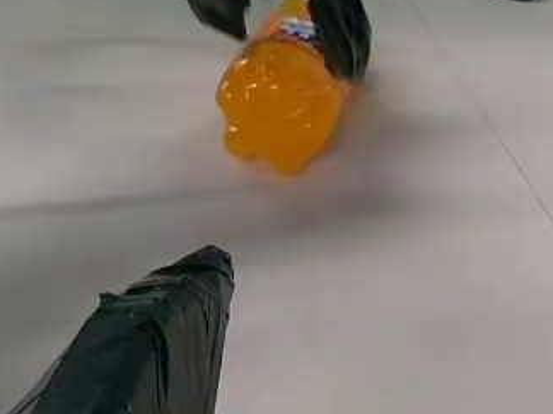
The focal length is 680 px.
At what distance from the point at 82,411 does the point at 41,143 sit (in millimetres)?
288

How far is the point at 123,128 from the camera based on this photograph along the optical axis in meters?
0.349

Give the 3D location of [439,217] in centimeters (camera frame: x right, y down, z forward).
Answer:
(8.4, 0.5, 33.9)

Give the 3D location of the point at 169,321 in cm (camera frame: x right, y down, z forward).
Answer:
(-1.1, 1.2, 7.5)

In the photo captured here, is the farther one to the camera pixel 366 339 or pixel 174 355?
pixel 366 339

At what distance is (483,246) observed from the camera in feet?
1.083

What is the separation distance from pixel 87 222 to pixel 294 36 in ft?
0.418

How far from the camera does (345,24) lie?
0.295 metres

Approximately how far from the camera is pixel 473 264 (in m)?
0.318

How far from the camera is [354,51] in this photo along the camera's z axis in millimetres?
310

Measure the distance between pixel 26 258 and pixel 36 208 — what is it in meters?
0.029

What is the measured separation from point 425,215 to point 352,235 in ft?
0.149

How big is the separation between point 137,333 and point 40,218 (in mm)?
242

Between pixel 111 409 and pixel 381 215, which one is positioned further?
pixel 381 215

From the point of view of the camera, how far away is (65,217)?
0.986 ft

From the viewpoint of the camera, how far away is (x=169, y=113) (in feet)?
1.189

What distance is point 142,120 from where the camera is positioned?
13.99 inches

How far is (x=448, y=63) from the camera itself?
46.0cm

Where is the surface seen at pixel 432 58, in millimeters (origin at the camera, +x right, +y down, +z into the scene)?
(109, -103, 460)

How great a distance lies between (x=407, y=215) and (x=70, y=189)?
158 millimetres
